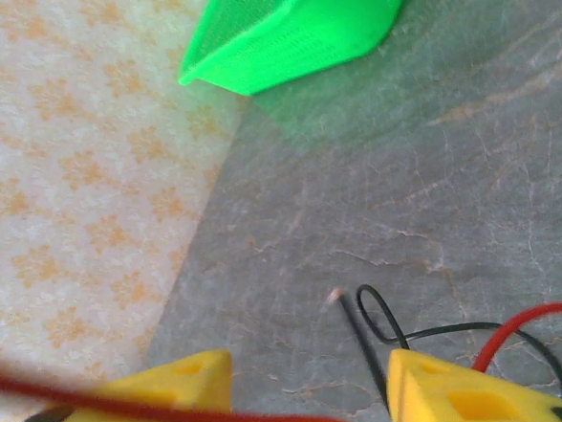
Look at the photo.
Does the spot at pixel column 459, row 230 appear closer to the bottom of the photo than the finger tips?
no
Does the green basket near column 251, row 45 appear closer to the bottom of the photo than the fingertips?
no
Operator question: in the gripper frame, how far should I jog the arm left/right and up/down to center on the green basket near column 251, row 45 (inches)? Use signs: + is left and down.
[+2.2, -2.9]
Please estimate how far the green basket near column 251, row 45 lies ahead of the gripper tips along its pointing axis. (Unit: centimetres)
32.0
